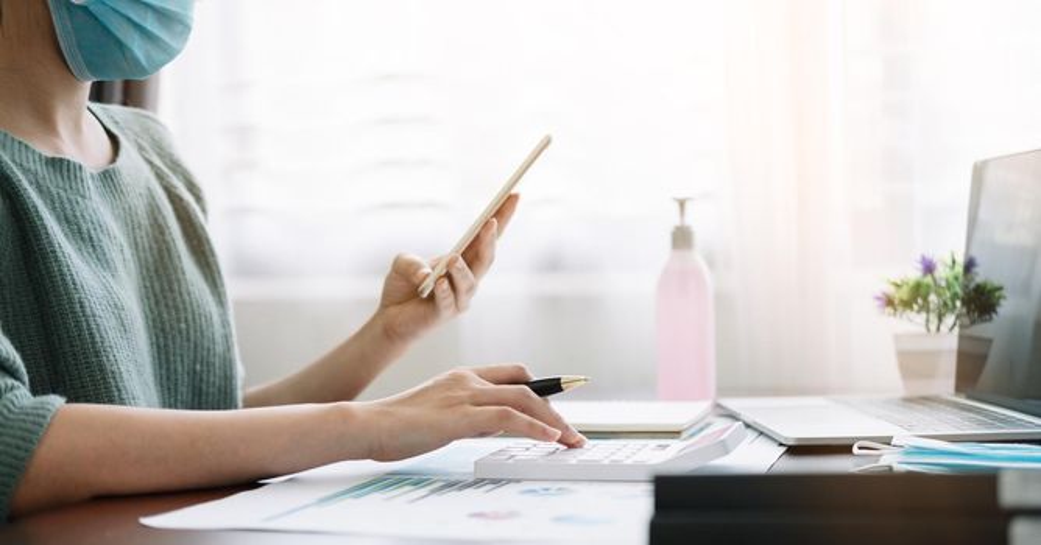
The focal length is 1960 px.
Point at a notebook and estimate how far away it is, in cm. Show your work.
Position in the image: (635, 418)
Edges: (554, 407), (708, 414)
Size in the image = √((708 − 554)² + (414 − 407)²) = 154 px
Physical size ≈ 11.7 cm
Depth = focal length × physical size ÷ size in the image = 1960 × 11.7 ÷ 154 = 148.9 cm
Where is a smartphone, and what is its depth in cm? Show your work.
Position in the image: (485, 215)
Edges: (419, 296), (549, 136)
Size in the image = √((549 − 419)² + (296 − 136)²) = 206 px
Physical size ≈ 16.7 cm
Depth = focal length × physical size ÷ size in the image = 1960 × 16.7 ÷ 206 = 158.9 cm
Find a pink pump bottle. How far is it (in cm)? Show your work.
Position in the image: (686, 321)
Edges: (683, 198), (688, 399)
Size in the image = √((688 − 683)² + (399 − 198)²) = 201 px
Physical size ≈ 18.0 cm
Depth = focal length × physical size ÷ size in the image = 1960 × 18.0 ÷ 201 = 175.5 cm
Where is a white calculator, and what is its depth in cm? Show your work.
Position in the image: (608, 457)
Edges: (474, 469), (739, 444)
Size in the image = √((739 − 474)² + (469 − 444)²) = 266 px
Physical size ≈ 17.5 cm
Depth = focal length × physical size ÷ size in the image = 1960 × 17.5 ÷ 266 = 128.9 cm
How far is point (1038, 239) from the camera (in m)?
1.528
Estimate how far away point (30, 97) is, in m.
1.551
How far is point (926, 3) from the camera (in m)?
1.930
